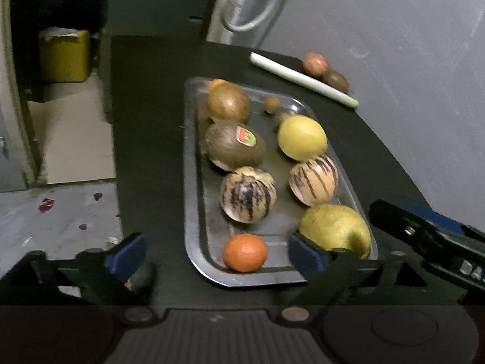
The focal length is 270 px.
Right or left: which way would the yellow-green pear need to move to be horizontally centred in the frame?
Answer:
left
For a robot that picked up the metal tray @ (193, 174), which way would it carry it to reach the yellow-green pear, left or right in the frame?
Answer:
right
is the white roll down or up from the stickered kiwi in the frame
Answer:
up
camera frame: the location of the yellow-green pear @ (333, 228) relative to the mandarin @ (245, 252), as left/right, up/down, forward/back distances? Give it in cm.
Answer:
right 7.8 cm, up 1.2 cm and forward 1.7 cm
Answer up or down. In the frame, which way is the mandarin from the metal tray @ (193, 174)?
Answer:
down
